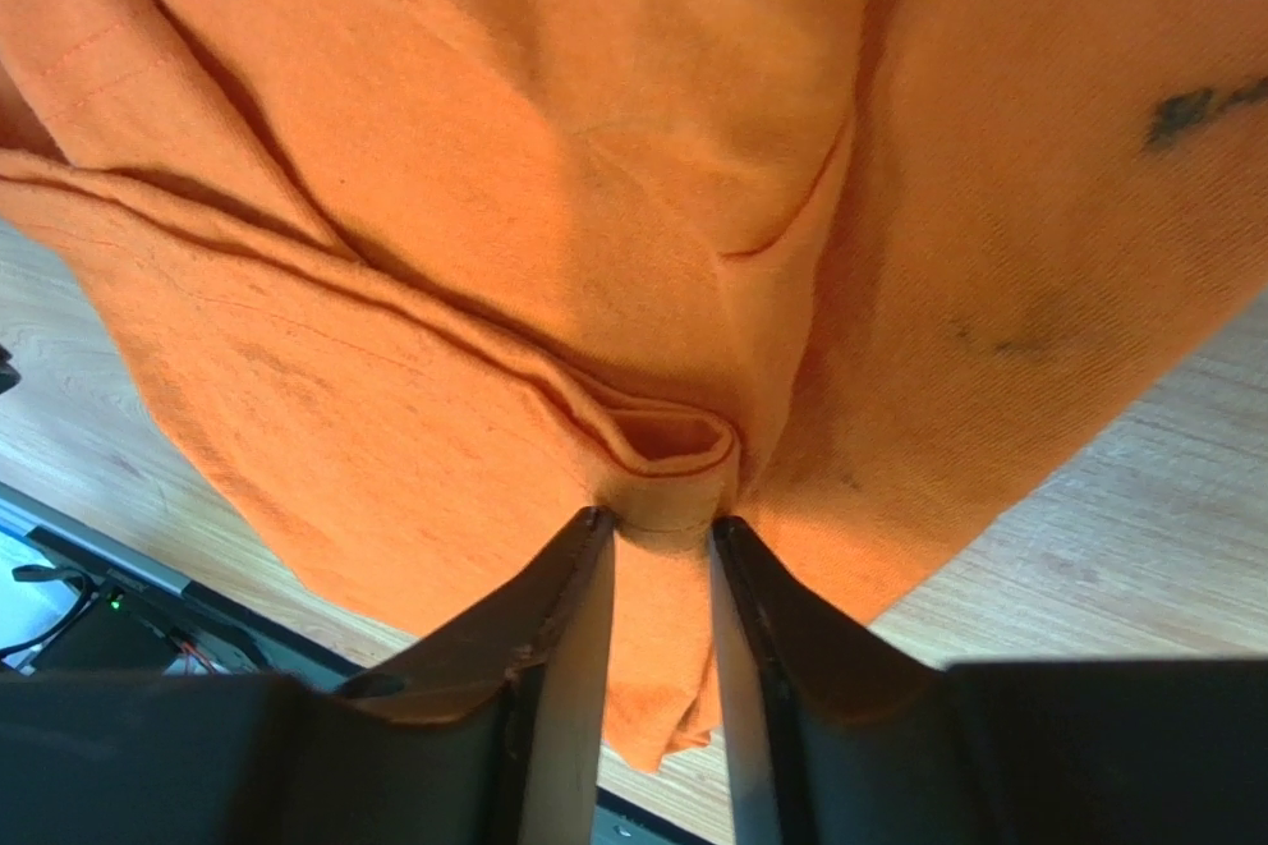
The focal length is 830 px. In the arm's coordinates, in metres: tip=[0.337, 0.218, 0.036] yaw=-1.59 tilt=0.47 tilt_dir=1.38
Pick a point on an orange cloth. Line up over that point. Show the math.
Orange cloth: at (690, 246)
Spot straight below the gripper: (657, 525)
Error right in the image ~ 0.001 m
Error up in the image ~ 0.054 m
Image right, in the arm's axes = (cos(yaw), sin(yaw)) = (cos(-1.59), sin(-1.59)) = (-0.019, -1.000)
Image up, in the arm's axes = (-sin(yaw), cos(yaw)) = (1.000, -0.019)
Move = error right * image right + error up * image up = 0.001 * (-0.019, -1.000) + 0.054 * (1.000, -0.019) = (0.054, -0.002) m
New position = tip + move = (0.337, 0.218) + (0.054, -0.002) = (0.391, 0.216) m
Distance to move = sqrt(0.054**2 + (-0.002)**2) = 0.054 m
Lined up before the move (within 0.02 m)? 0.054 >= 0.02, so no
